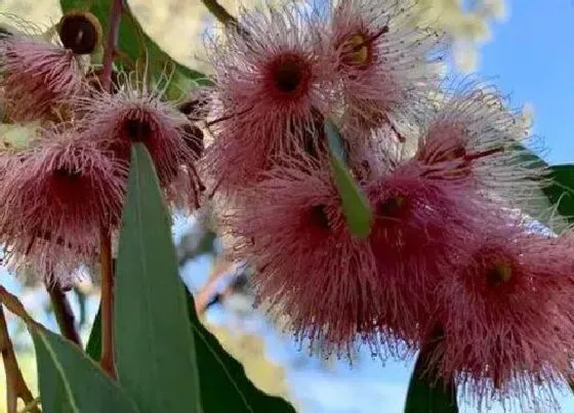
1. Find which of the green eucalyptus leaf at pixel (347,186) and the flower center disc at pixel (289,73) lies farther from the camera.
Probably the flower center disc.
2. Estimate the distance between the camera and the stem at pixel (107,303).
Estimated at 29.5 cm.
